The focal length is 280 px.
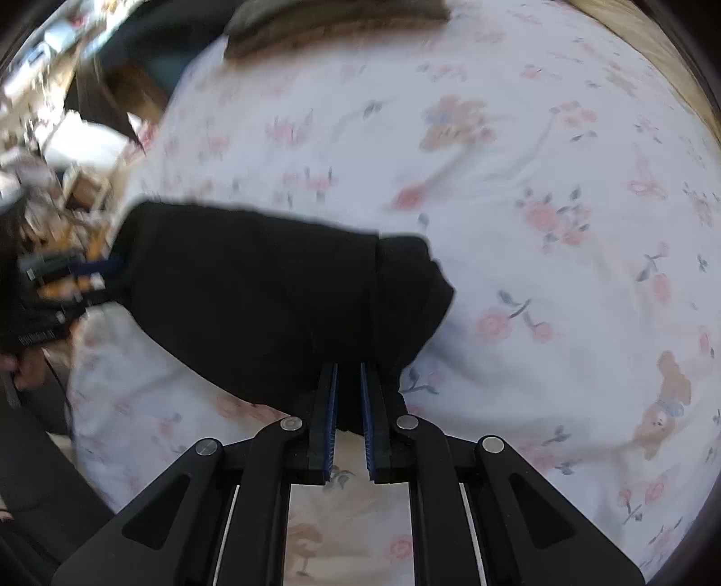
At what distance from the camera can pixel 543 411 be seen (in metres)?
0.11

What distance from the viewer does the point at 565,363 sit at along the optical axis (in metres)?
0.11

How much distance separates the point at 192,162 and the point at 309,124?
0.15m

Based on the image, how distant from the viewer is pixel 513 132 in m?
0.15

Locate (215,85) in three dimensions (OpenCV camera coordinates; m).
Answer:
(-0.217, -0.348, 0.310)

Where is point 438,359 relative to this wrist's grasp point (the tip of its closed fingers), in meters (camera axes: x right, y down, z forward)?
(0.046, -0.006, 0.009)

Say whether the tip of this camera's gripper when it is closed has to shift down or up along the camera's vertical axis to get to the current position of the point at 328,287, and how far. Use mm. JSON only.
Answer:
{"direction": "up", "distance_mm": 42}

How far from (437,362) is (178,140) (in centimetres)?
40.5

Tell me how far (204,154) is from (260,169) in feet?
0.35

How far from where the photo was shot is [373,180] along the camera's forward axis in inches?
7.00

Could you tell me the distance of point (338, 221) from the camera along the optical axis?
0.576ft

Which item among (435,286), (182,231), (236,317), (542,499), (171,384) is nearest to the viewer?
(542,499)

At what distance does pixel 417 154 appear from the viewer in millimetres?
174

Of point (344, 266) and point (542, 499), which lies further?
point (344, 266)

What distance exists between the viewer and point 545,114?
0.15 metres

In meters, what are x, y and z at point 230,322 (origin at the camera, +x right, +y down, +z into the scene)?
(-0.063, 0.012, 0.137)

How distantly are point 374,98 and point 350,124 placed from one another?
1.60 inches

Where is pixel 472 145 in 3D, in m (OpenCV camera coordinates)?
(0.089, -0.111, 0.164)

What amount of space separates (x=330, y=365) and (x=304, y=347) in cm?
2.0

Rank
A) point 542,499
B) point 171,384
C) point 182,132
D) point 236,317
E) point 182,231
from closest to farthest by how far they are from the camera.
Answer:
1. point 542,499
2. point 236,317
3. point 182,231
4. point 171,384
5. point 182,132

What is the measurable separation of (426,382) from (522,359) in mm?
54

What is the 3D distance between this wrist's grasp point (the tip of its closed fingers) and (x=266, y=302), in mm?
54

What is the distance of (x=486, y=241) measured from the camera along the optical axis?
14.6cm

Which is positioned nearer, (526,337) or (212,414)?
(526,337)

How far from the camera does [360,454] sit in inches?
5.28

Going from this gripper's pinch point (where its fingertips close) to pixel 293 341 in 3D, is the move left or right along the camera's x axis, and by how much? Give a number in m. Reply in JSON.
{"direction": "left", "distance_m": 0.027}
